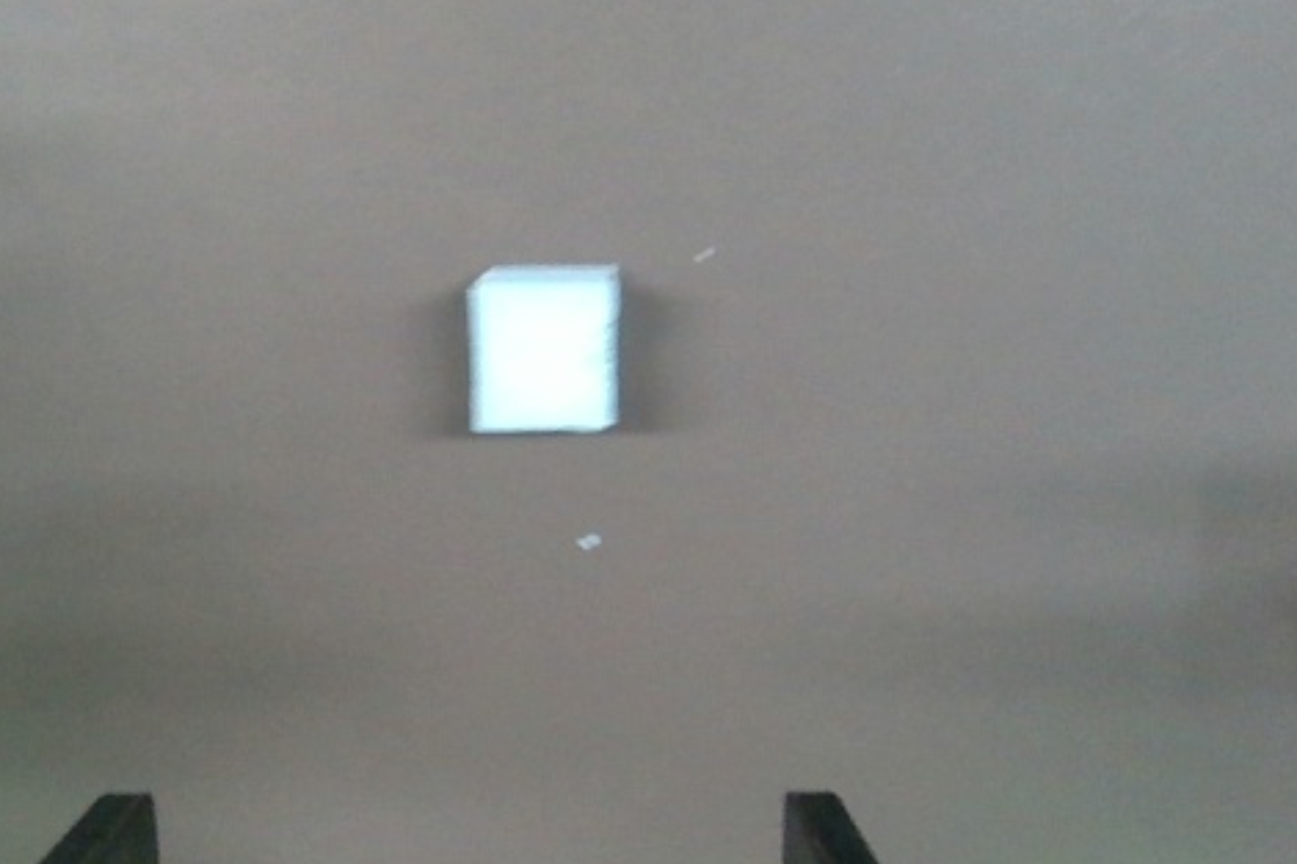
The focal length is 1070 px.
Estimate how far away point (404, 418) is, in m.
0.517
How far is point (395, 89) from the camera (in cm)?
47.5
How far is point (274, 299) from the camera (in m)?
0.504
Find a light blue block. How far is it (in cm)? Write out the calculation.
Position in the image: (542, 318)
Opposite edges: (545, 266), (545, 432)
Apparent span = 432 - 266 = 166 px
Physical span ≈ 7.0 cm
Depth = focal length * physical span / apparent span = 1070 * 7.0 / 166 = 45.1 cm
